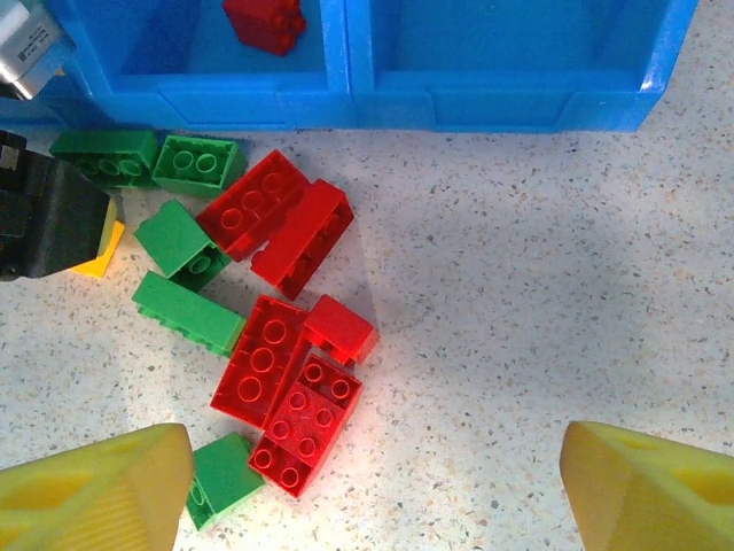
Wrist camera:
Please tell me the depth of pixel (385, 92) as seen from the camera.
Roughly 22.9 centimetres
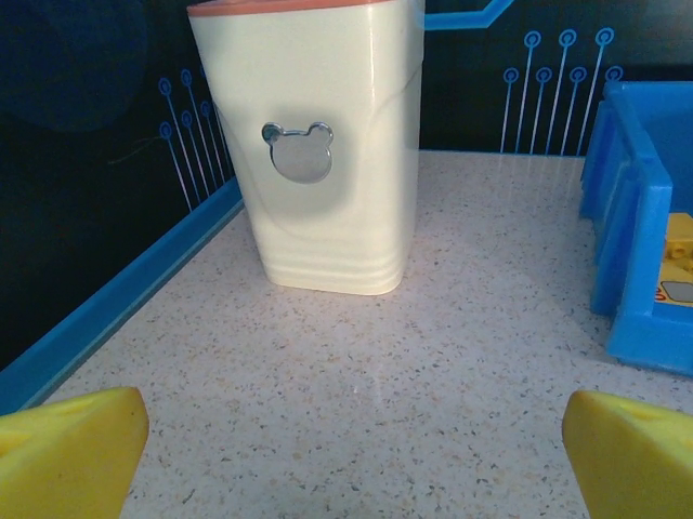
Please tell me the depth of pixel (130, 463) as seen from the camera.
Roughly 8.9 centimetres
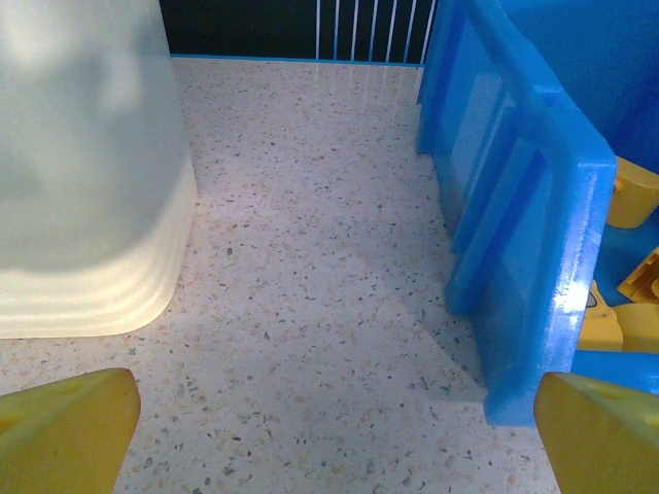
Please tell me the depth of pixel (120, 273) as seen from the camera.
Roughly 16.0 centimetres
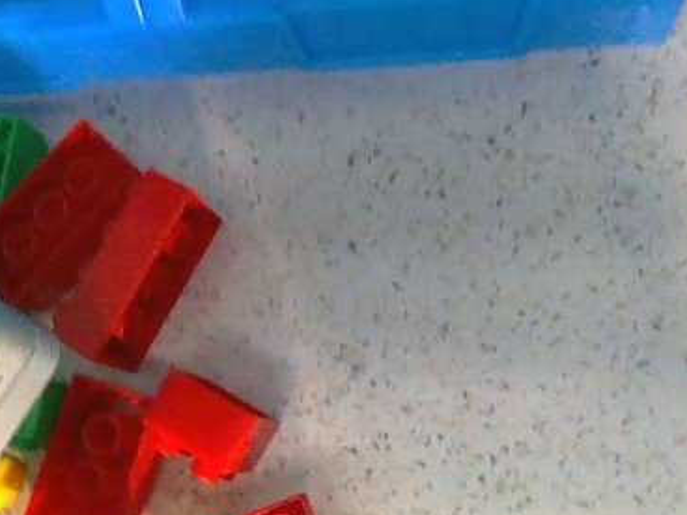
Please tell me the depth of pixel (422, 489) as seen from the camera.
Roughly 22.8 centimetres
